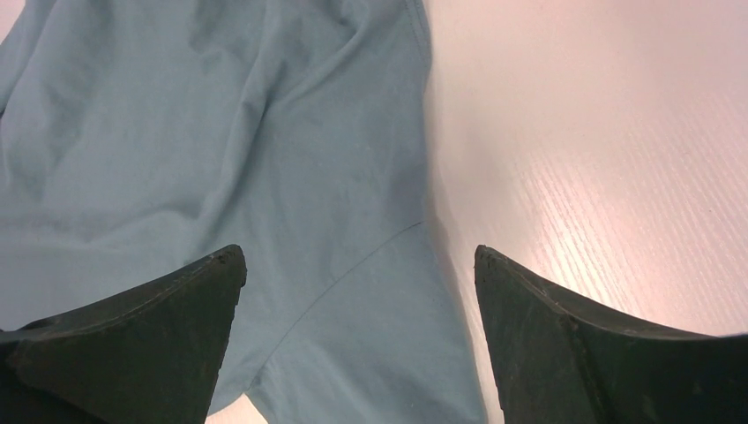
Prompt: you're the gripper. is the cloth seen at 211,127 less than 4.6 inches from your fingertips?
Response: no

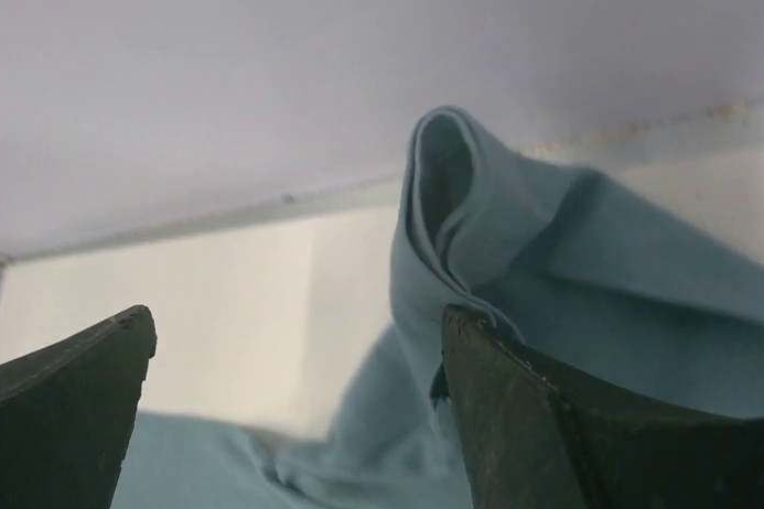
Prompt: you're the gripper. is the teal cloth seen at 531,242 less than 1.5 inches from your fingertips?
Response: no

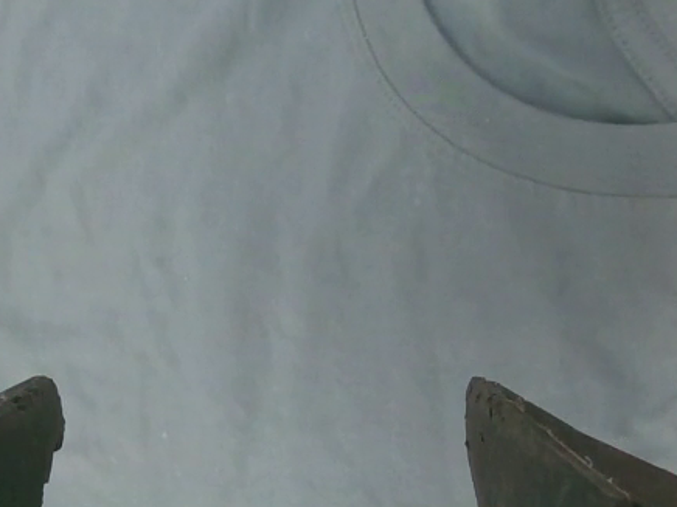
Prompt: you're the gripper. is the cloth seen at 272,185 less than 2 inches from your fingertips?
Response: no

